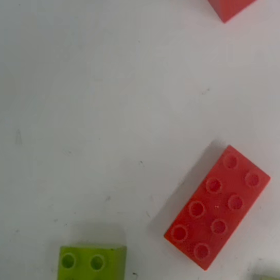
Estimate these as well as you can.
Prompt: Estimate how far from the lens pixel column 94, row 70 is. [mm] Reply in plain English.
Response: Relative to the camera, pixel column 94, row 70 sits at a depth of 256 mm.

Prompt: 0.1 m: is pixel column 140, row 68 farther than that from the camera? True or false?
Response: True.

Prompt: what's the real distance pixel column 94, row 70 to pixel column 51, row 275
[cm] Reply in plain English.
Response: Going straight from pixel column 94, row 70 to pixel column 51, row 275 covers 12.4 cm.

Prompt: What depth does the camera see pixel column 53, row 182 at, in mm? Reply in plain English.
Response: Along the camera's viewing axis, pixel column 53, row 182 is 249 mm out.

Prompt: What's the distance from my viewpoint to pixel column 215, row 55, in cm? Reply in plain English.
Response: Seen from the camera, pixel column 215, row 55 lies at a depth of 23.3 cm.

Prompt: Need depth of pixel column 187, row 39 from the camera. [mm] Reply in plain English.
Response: The depth of pixel column 187, row 39 is 241 mm.

